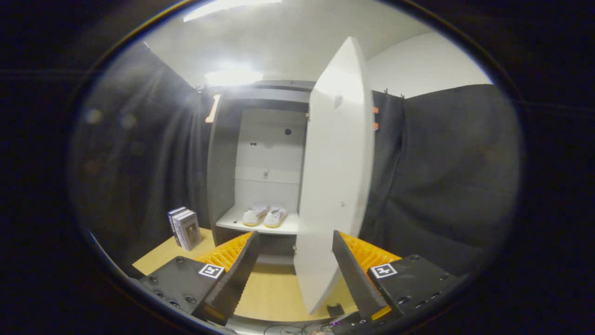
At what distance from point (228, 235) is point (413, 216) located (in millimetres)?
1124

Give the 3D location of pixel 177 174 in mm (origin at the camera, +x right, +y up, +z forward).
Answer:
(-907, -7, 843)

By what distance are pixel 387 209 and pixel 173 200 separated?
160.0 cm

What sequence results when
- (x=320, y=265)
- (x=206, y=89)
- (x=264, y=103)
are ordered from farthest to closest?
(x=206, y=89), (x=264, y=103), (x=320, y=265)

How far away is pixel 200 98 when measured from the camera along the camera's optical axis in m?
0.909

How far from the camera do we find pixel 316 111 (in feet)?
1.360

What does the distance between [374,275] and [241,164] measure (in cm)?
80.5

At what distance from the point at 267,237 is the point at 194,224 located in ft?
1.467

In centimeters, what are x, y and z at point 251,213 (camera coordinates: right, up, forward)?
(-19.2, -17.7, 54.4)

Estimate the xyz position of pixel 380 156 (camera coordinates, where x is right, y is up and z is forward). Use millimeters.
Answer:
(554, 135, 957)

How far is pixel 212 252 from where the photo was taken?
0.090 m

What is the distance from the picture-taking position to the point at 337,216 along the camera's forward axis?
229mm

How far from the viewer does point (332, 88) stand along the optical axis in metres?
0.286

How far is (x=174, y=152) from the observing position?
78.3cm

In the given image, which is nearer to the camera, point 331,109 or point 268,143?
point 331,109

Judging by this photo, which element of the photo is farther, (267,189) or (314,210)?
(267,189)

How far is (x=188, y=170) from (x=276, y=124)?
30.95 inches

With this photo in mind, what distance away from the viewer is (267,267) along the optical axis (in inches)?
24.51

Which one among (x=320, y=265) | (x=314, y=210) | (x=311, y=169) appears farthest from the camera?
(x=311, y=169)

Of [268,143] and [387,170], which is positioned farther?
[387,170]

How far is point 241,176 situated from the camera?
2.530ft

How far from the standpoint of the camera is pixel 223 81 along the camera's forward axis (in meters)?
0.996

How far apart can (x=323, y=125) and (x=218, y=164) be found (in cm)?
43.0
